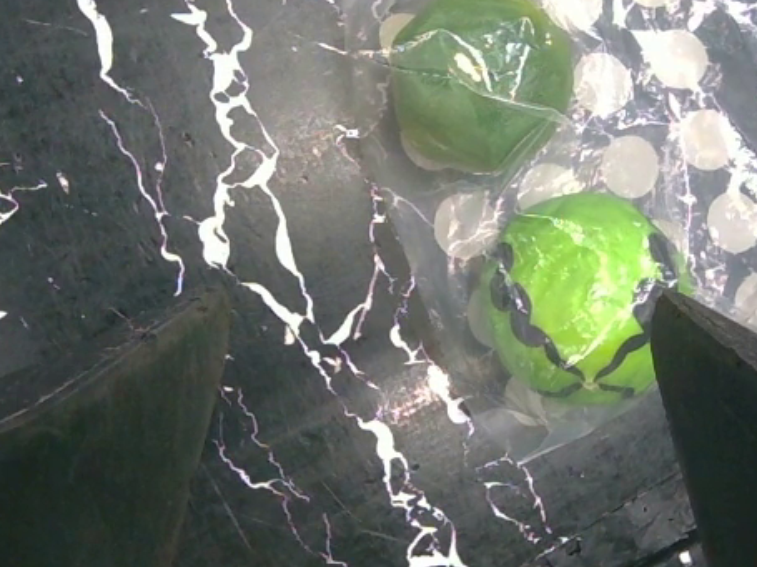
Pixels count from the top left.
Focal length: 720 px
the green fruit at (x=483, y=62) distance from viewpoint = 0.26 metres.
